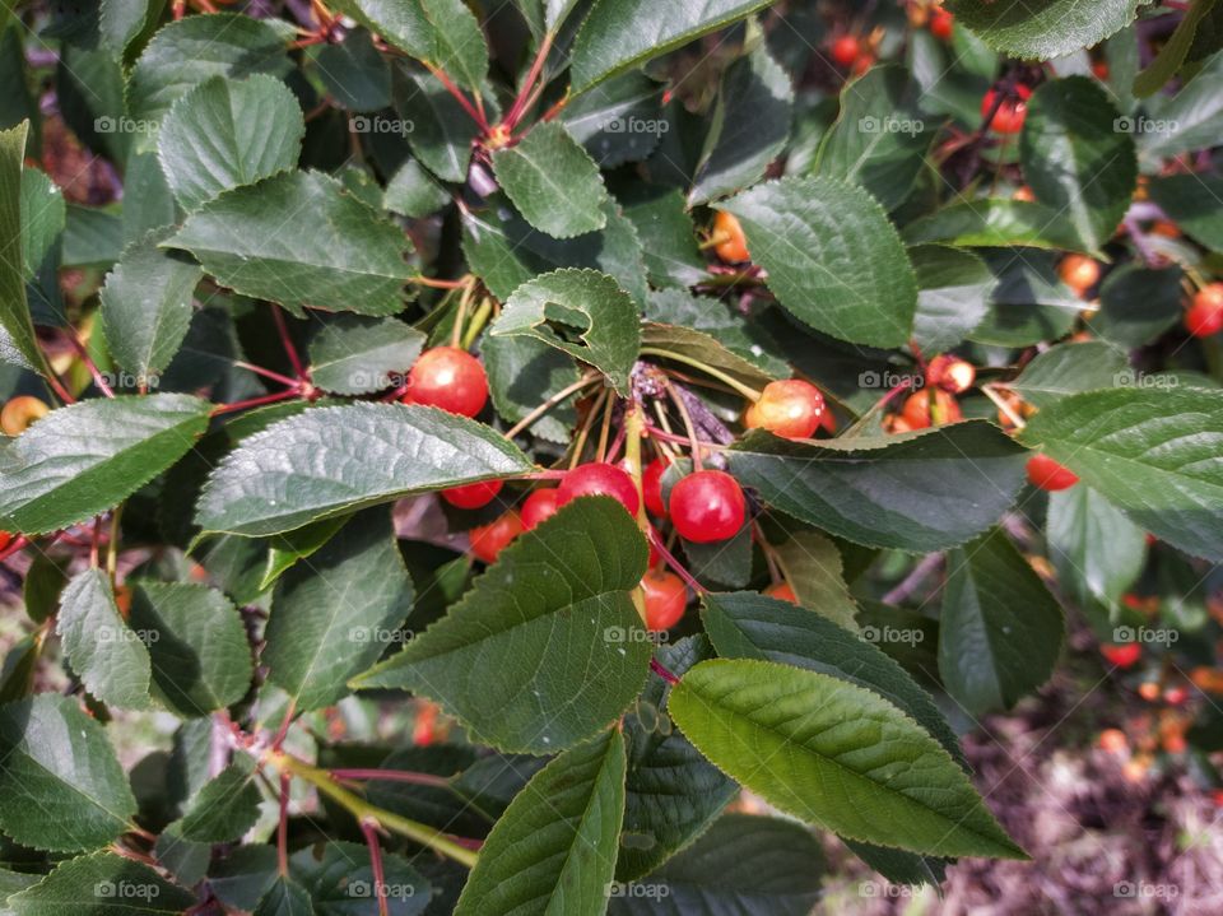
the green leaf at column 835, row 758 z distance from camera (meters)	0.19
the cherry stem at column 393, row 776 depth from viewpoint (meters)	0.28
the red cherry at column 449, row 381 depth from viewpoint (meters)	0.23
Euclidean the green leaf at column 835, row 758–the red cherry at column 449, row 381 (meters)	0.10
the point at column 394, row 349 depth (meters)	0.25
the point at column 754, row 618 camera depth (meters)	0.22
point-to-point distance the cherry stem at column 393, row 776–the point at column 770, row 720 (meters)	0.12
